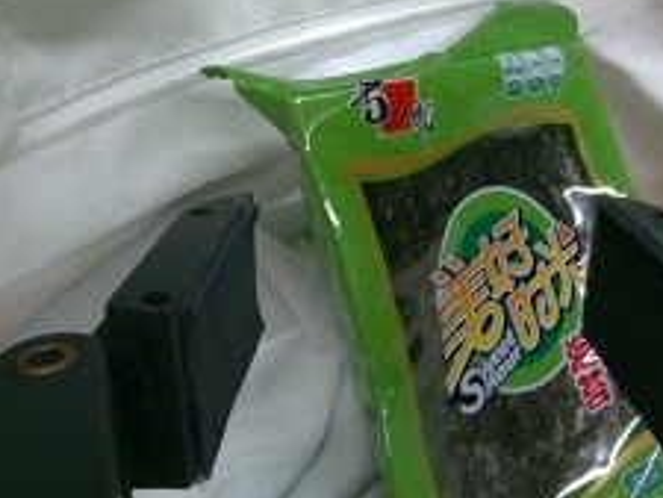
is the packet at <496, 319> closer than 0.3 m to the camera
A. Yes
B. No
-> A. Yes
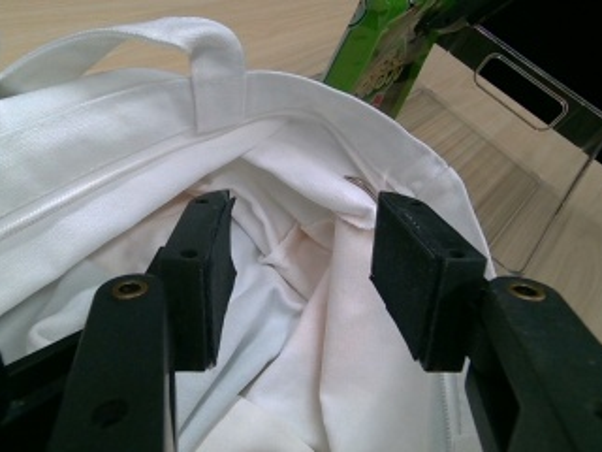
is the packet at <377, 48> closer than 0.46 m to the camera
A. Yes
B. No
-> A. Yes
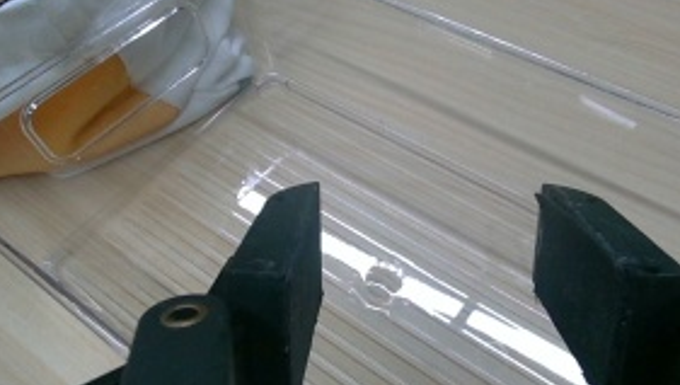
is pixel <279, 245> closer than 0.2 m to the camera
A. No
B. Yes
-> B. Yes
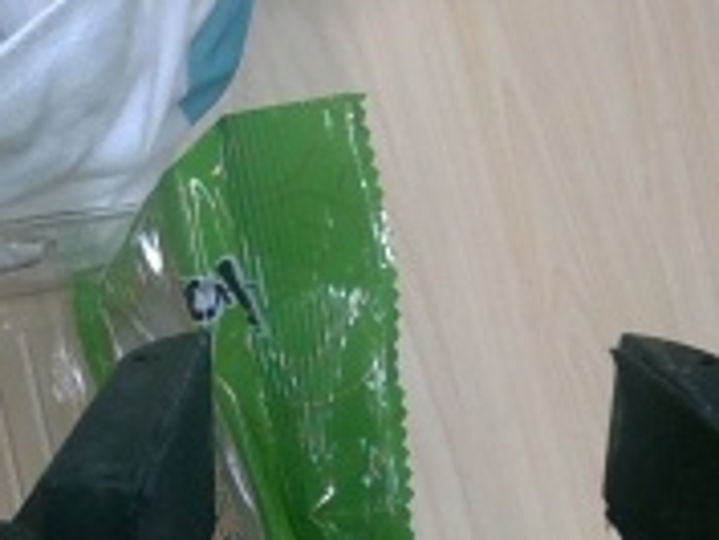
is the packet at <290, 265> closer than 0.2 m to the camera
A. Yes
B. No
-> A. Yes
